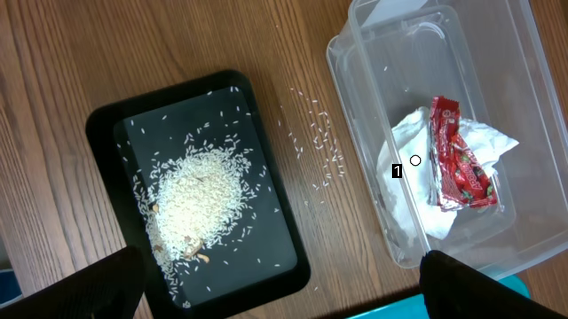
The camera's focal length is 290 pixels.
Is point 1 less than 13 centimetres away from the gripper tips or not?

No.

